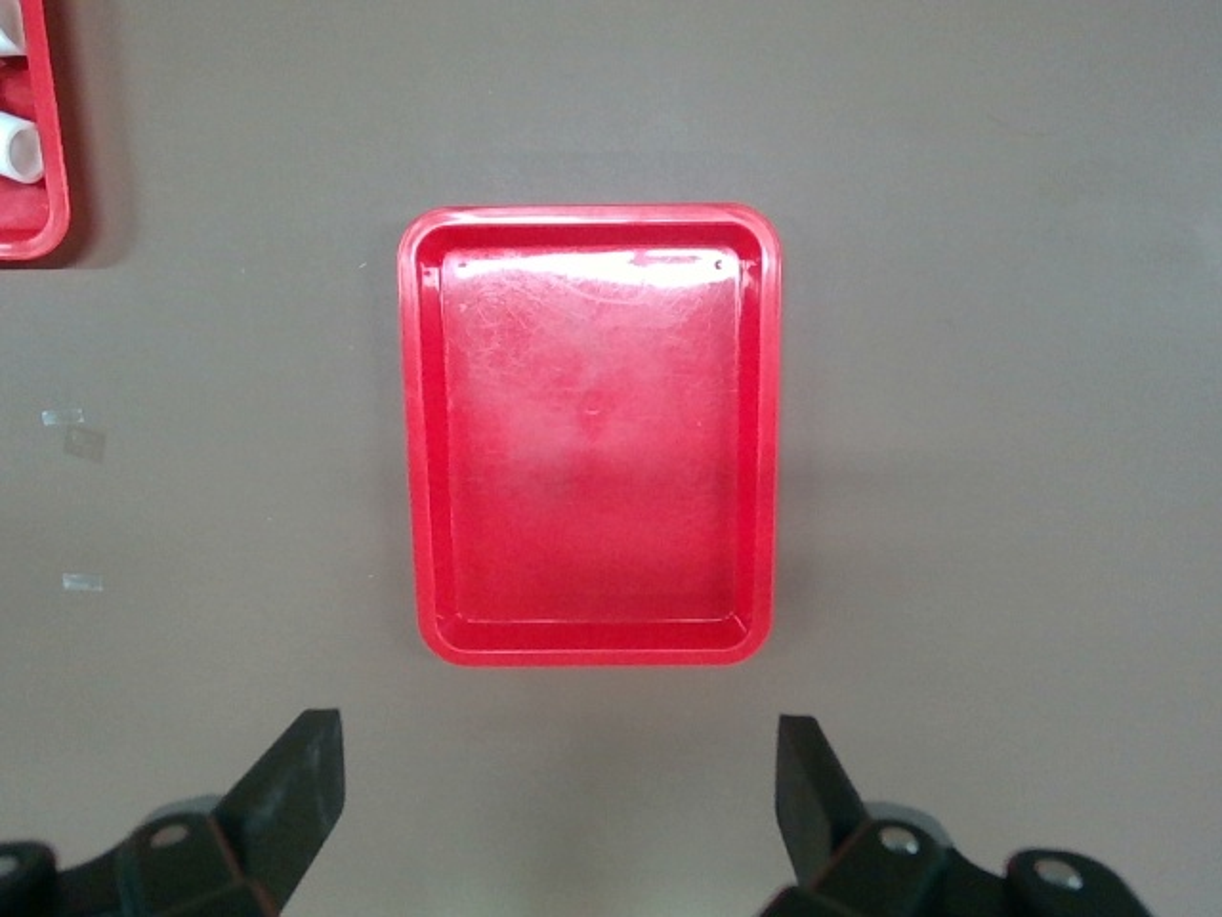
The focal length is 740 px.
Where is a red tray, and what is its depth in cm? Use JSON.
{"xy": [592, 348], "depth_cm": 54.3}
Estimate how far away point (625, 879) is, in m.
0.618
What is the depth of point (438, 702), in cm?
59.3
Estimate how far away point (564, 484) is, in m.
0.561
